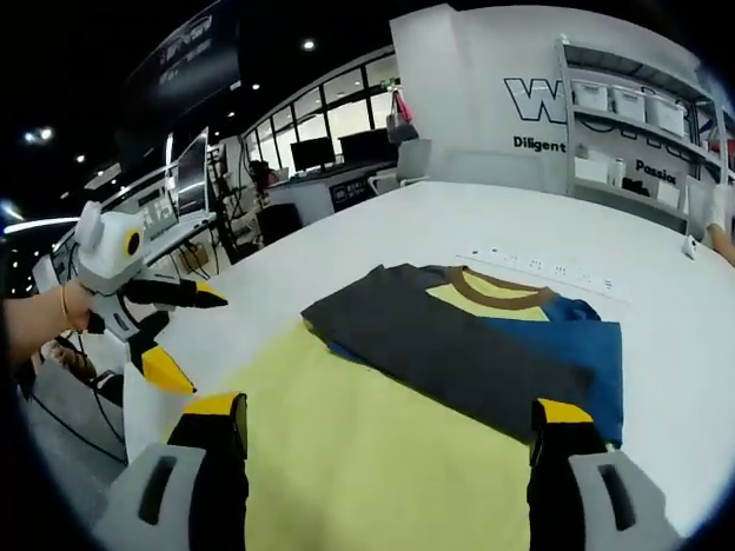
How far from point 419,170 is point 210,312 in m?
2.022

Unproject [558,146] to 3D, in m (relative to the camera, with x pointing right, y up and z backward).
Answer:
(1.740, 1.244, -1.560)

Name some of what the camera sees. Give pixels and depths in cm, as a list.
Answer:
- sheet [370, 452]: 14.7 cm
- power strip [541, 270]: 30.2 cm
- shirt [464, 334]: 22.8 cm

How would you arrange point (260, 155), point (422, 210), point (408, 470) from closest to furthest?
point (408, 470) → point (422, 210) → point (260, 155)

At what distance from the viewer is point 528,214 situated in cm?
50.5

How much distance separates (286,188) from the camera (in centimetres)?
239.8

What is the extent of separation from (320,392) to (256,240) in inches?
134.44

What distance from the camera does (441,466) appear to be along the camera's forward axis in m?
0.126

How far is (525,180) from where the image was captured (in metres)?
0.795

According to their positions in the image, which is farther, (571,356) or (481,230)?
(481,230)

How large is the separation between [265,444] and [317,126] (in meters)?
4.906

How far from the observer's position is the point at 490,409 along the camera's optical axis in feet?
0.503

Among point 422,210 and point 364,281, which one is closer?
point 364,281

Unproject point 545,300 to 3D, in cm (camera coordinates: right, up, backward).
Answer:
(21.1, -2.8, -23.8)

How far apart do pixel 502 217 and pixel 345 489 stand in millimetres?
585

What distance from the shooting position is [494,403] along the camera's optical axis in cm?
15.6

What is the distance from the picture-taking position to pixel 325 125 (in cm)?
383.2

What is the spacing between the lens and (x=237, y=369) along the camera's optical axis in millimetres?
248
